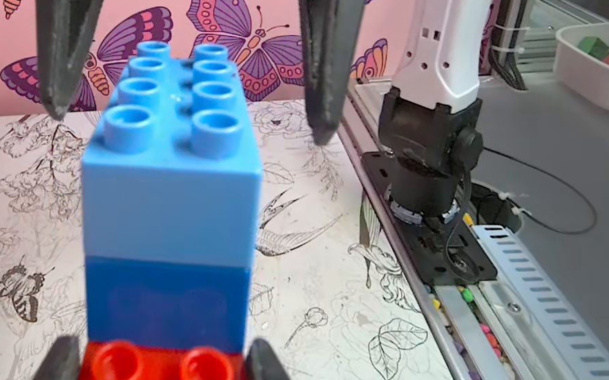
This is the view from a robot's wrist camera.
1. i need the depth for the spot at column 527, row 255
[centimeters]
57.7 cm.
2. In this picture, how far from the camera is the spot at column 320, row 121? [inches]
5.0 in.
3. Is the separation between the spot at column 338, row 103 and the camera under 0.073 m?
No.
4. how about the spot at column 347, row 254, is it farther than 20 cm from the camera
Yes.
